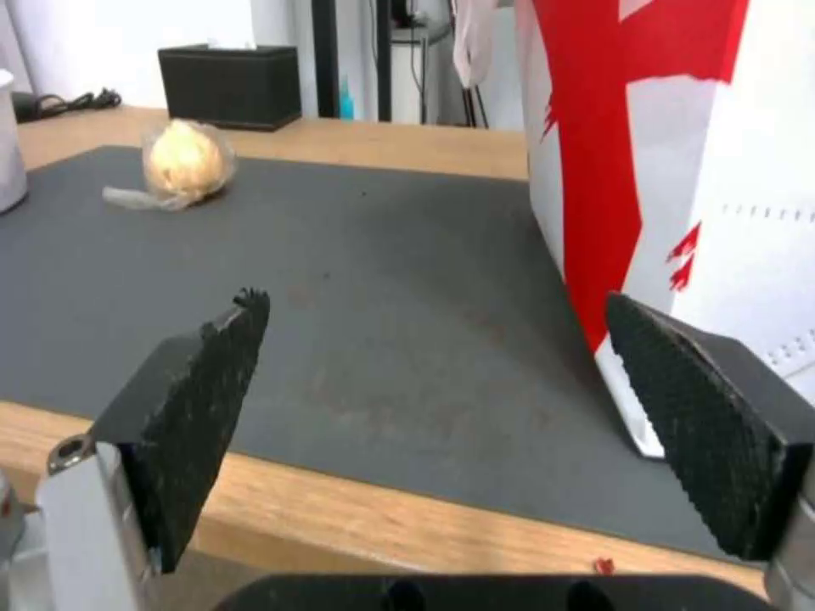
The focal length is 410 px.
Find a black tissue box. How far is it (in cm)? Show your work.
Position in the image: (225, 87)
Edges: (164, 85), (299, 89)
Apparent size = sqrt((299 - 164)^2 + (89 - 85)^2) = 135 px
Real size ≈ 22.8 cm
Distance from the camera = focal length * real size / apparent size = 410 * 22.8 / 135 = 69.2 cm
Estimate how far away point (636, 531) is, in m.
0.19
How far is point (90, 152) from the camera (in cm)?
59.8
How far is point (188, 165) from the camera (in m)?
0.43
